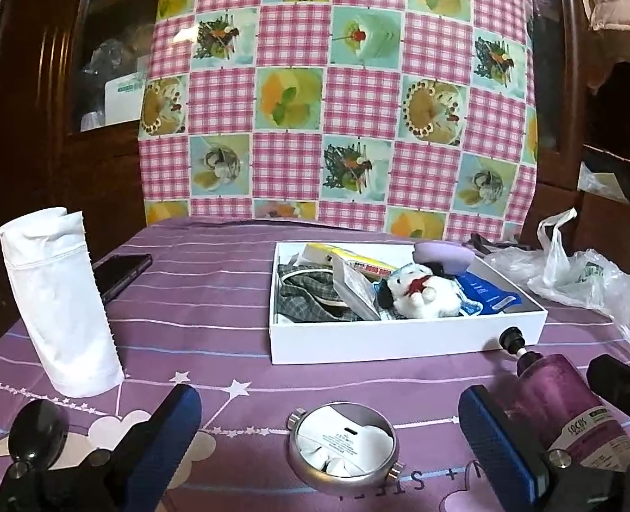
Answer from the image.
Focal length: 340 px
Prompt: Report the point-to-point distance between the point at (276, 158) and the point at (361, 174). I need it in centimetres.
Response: From the point at (276, 158) to the point at (361, 174) it is 15.2 cm.

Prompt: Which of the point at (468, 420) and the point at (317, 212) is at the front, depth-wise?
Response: For the point at (468, 420) versus the point at (317, 212), closer to the camera is the point at (468, 420).

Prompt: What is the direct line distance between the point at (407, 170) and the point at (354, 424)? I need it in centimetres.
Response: Taking depth into account, the point at (407, 170) and the point at (354, 424) are 48.5 cm apart.

